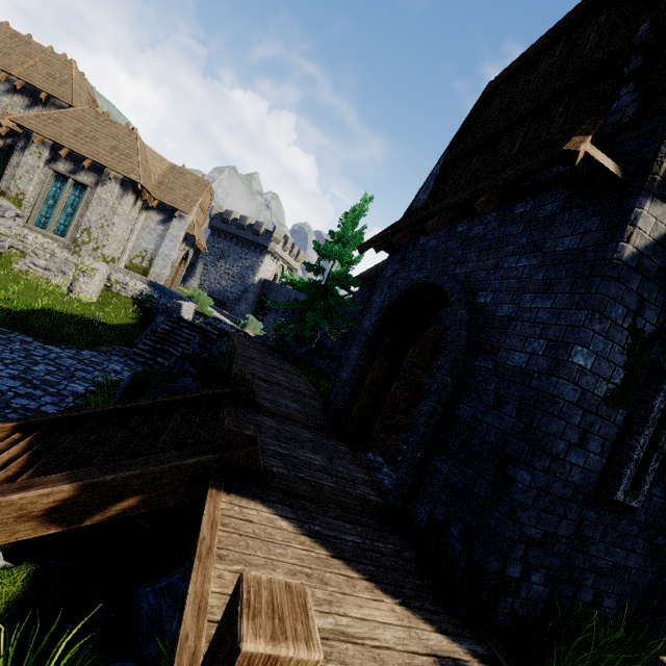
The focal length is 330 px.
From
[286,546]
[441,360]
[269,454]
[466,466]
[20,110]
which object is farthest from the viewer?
[20,110]

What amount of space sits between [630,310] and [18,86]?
31994 mm

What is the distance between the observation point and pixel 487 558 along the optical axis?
3311 mm

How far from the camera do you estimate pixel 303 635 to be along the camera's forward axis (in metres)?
1.31

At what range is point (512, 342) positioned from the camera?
4.08 meters

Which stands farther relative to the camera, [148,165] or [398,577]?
[148,165]

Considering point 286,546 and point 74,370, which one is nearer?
point 286,546

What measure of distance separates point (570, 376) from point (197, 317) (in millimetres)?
19443

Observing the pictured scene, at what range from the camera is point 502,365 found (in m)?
4.09

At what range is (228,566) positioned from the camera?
2756mm

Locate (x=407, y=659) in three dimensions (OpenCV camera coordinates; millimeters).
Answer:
(585, 2564, 2617)

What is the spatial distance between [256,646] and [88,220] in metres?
24.9

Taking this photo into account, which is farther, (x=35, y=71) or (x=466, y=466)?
(x=35, y=71)

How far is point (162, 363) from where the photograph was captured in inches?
538

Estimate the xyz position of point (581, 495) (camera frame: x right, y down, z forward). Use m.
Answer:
(2.61, 1.72, 3.51)

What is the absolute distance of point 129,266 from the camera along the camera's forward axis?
2356 centimetres

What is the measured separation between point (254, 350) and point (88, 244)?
13.6 metres

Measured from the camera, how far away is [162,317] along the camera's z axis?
1587cm

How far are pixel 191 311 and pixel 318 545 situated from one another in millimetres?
16615

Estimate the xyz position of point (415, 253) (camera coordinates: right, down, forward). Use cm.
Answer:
(196, -189, 790)

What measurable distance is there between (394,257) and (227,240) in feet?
139

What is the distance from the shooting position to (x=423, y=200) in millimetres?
8703

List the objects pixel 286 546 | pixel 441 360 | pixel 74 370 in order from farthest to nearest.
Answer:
pixel 74 370
pixel 441 360
pixel 286 546
